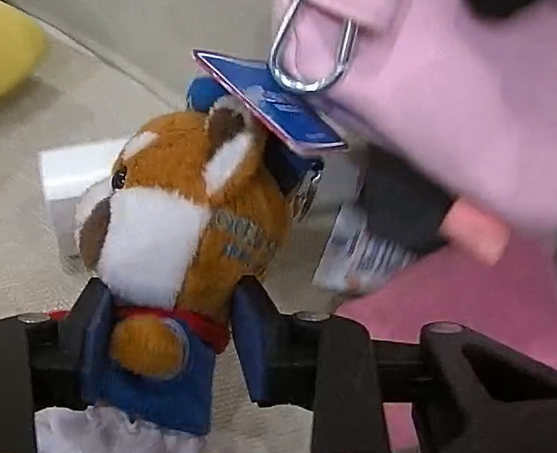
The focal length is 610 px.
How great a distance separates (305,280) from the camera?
11.53 inches

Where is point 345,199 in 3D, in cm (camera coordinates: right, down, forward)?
(3.3, -1.3, 30.4)

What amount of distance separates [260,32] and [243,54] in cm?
1.9

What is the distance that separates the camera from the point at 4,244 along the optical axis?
0.292 m

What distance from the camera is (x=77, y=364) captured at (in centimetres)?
9.6

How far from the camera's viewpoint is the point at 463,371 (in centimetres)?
8.7

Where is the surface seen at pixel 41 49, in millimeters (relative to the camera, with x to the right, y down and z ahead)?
(-131, -97, 309)

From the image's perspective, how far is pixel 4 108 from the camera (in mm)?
334

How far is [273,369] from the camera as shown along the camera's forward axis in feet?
0.343

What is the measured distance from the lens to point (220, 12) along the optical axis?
30.1cm

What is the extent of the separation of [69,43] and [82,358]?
0.322 meters

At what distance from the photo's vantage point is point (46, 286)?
0.928 feet
